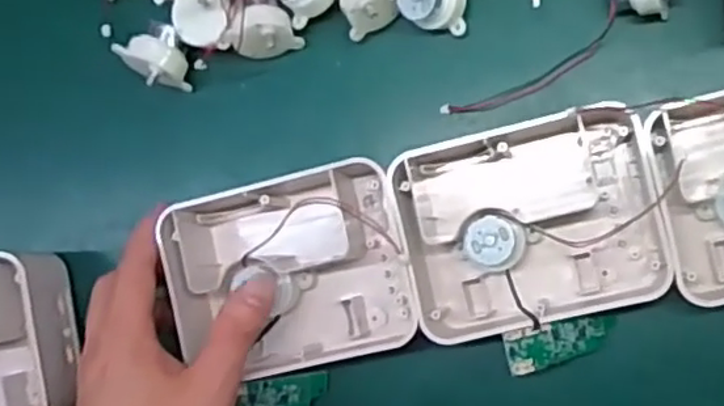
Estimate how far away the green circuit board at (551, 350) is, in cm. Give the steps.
Edges: (504, 351), (612, 323)
Real size ~ 5.7 cm
Size in the image = sqrt((612 - 504)**2 + (351 - 323)**2) = 112 px
Focal length ~ 760 px
Distance from the camera = focal length * real size / size in the image = 760 * 5.7 / 112 = 38.7 cm
